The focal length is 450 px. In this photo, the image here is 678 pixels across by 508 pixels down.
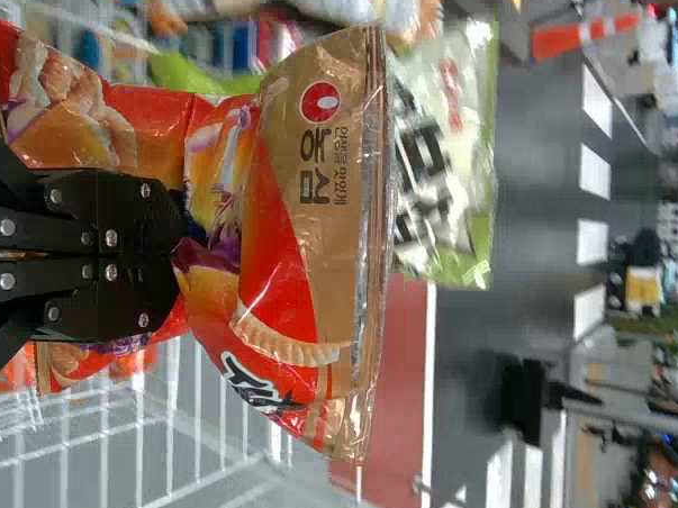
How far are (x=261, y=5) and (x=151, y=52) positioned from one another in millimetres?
85

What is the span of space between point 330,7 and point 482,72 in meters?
0.106

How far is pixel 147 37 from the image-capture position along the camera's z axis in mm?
303

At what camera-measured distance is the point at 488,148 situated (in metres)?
0.280

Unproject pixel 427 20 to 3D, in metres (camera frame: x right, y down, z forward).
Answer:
(0.062, -0.163, 0.306)

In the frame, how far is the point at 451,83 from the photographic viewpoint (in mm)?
274

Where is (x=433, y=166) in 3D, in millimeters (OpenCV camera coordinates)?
(58, -54, 274)

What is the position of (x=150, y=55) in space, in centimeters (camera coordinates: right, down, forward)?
(-13.2, -13.9, 30.6)

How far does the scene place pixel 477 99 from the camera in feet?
0.897

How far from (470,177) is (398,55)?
9.4 centimetres

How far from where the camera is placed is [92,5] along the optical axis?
28.6cm

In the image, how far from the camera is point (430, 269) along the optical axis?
11.57 inches

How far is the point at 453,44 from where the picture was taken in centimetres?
27.7

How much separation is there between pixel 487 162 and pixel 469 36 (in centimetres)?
7.9

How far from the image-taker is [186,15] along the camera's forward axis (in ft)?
0.955

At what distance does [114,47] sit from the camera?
29.8cm
